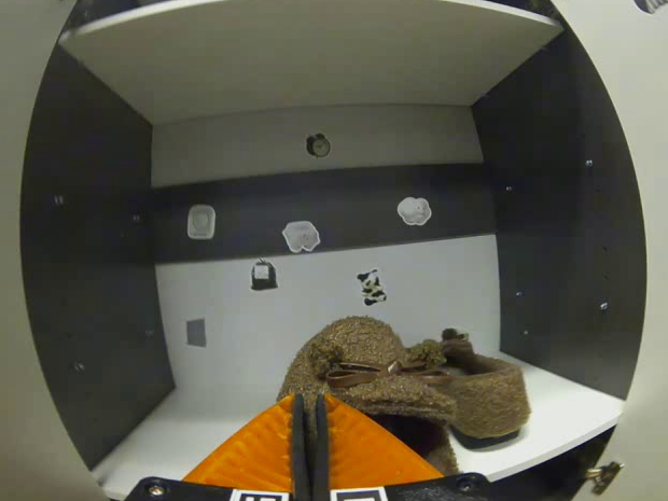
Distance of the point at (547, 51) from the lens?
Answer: The depth is 24.8 centimetres.
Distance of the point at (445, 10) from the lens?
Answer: 22.2 centimetres from the camera.
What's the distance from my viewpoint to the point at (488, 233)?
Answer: Around 45.2 centimetres.
